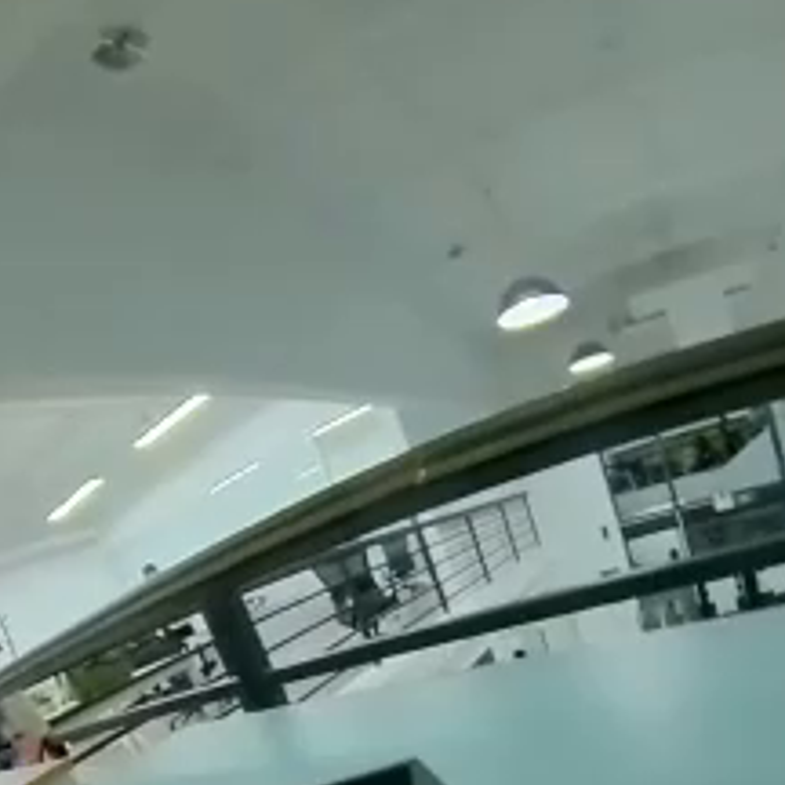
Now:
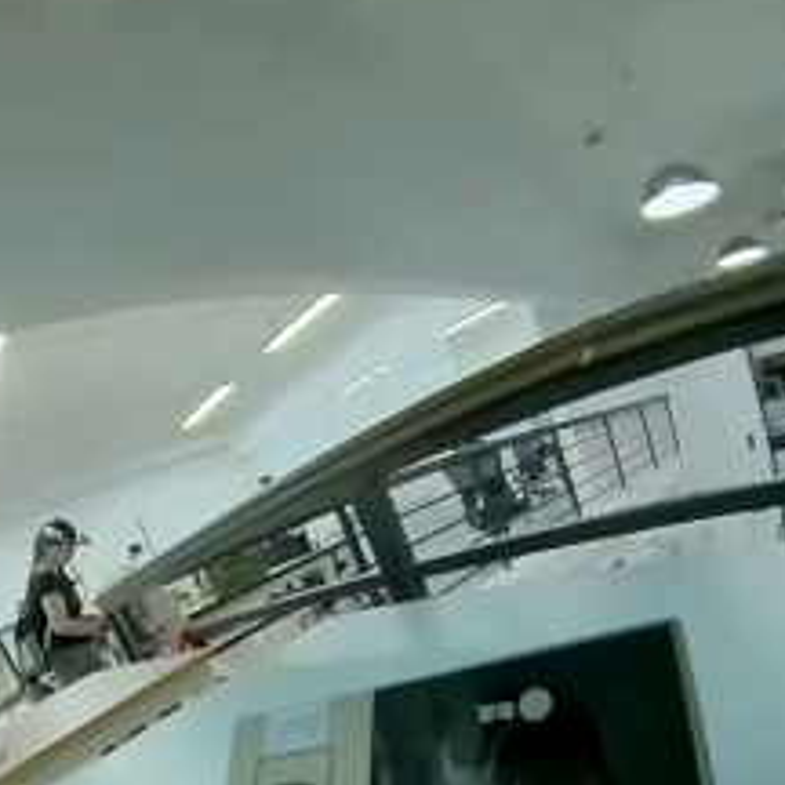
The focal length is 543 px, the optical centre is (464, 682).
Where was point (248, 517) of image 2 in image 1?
[119, 617]
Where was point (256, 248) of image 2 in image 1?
[130, 348]
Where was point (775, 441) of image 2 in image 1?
[628, 530]
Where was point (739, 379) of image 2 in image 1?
[592, 477]
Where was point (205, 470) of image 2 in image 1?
[70, 567]
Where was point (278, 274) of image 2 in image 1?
[149, 376]
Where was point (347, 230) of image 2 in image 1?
[220, 334]
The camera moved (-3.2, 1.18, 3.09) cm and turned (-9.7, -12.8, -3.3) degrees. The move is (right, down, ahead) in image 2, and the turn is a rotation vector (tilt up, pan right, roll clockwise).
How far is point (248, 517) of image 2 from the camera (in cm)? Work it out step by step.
In image 1: (119, 617)
Lens distortion: too large to triangulate
Depth by eye ≈ 110.8 cm
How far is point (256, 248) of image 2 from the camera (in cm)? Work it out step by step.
In image 1: (130, 348)
Lens distortion: too large to triangulate
Depth by eye ≈ 223.0 cm
